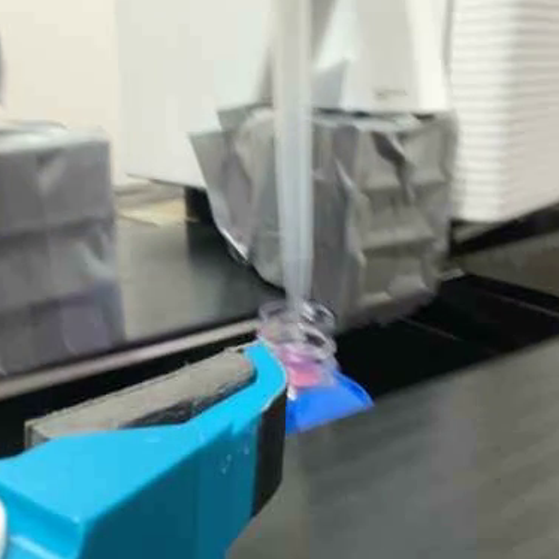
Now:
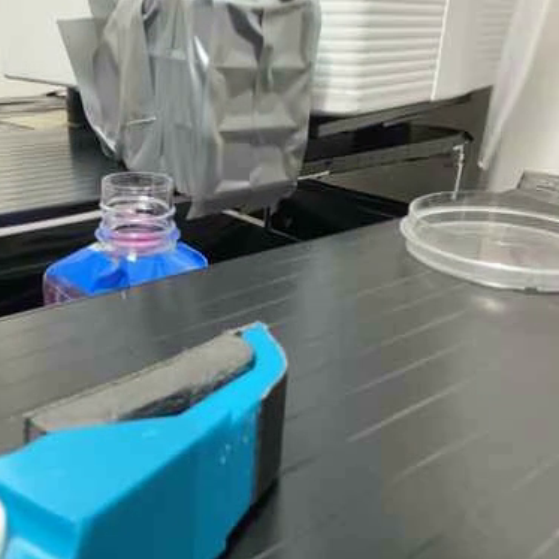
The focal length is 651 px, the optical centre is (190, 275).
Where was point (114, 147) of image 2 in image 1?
[244, 252]
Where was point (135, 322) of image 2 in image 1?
[317, 476]
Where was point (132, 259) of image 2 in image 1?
[294, 396]
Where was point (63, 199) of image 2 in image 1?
[203, 310]
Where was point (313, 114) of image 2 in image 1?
[450, 221]
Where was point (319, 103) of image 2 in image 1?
[456, 210]
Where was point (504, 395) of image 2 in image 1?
out of view
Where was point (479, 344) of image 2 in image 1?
out of view
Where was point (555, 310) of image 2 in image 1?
out of view
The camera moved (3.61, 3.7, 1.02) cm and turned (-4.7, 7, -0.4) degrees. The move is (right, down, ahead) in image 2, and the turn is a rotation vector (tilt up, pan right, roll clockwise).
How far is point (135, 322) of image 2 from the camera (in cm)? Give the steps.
In image 1: (317, 476)
Lens distortion: small
Corrected for the turn = (317, 476) rotated by (4.7, -7, 0.4) degrees = (233, 417)
Shift in x = 233 - 135 = 98 px
Pixels from centre = 233 - 190 = 43 px
Depth = (focal length * move right - pixels from centre * move ahead) / shift = (651 * 3.61 - 43 * 1.02) / 98 = (2350.11 - 43.86) / 98 = 2306.25 / 98 = 23.5 cm
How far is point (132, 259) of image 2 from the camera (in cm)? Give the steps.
In image 1: (294, 396)
Lens distortion: small
Corrected for the turn = (294, 396) rotated by (4.7, -7, 0.4) degrees = (212, 341)
Shift in y = 341 - 259 = 82 px
Pixels from centre = 341 - 275 = 66 px
Depth = (focal length * move down - pixels from centre * move ahead) / shift = (651 * 3.7 - 66 * 1.02) / 82 = (2408.7 - 67.32) / 82 = 2341.38 / 82 = 28.6 cm
